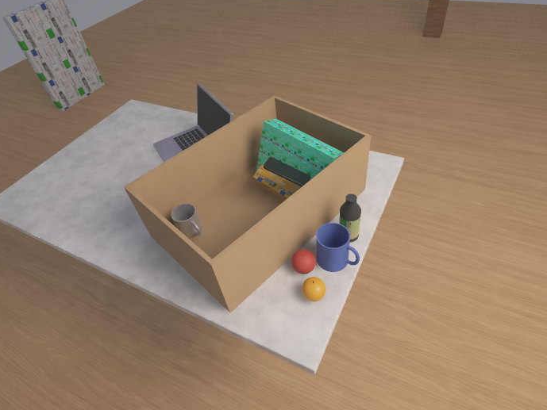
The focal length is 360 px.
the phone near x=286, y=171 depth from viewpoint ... 1069 mm
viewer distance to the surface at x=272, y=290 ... 978 mm
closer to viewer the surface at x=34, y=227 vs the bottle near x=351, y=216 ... The bottle near x=351, y=216
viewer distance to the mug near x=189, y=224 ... 1096 mm
